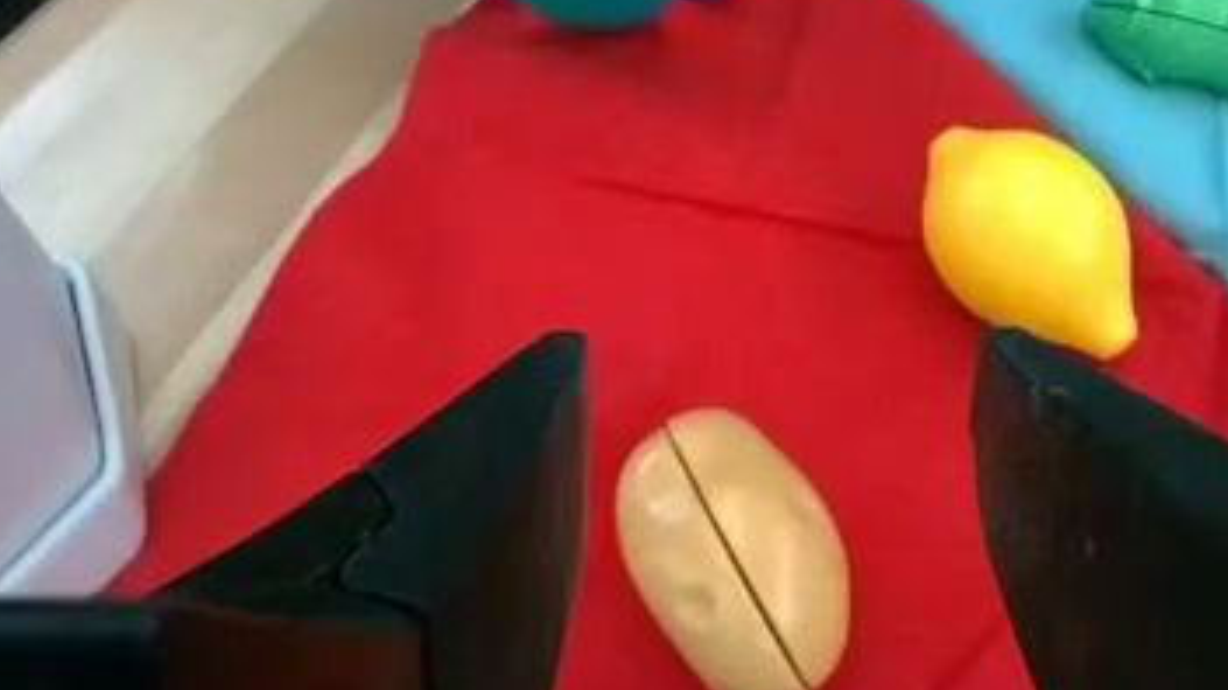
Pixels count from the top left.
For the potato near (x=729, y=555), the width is 36 millimetres.
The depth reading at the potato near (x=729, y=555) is 197 millimetres.
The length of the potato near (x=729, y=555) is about 52 millimetres.
